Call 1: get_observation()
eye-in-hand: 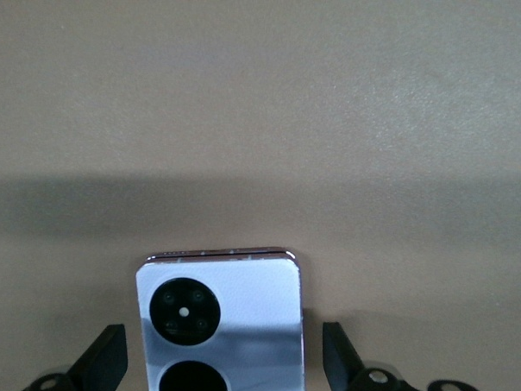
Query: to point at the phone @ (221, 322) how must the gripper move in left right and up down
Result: left 0.1 centimetres; up 1.2 centimetres
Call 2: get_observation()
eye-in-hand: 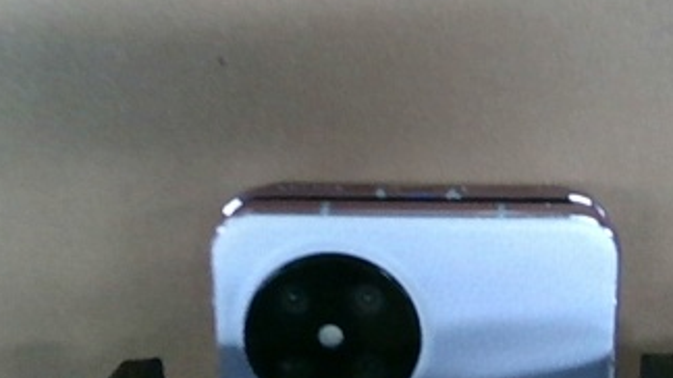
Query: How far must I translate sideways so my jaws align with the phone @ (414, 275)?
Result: right 0.3 centimetres
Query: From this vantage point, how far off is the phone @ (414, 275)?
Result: approximately 14.5 centimetres
